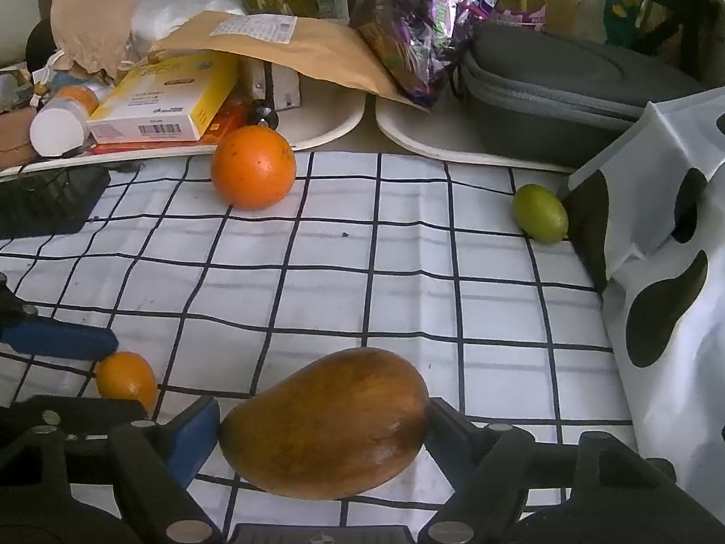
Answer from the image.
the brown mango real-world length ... 6.1 cm
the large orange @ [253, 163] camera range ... 24.5 cm
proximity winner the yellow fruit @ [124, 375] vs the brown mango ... The brown mango
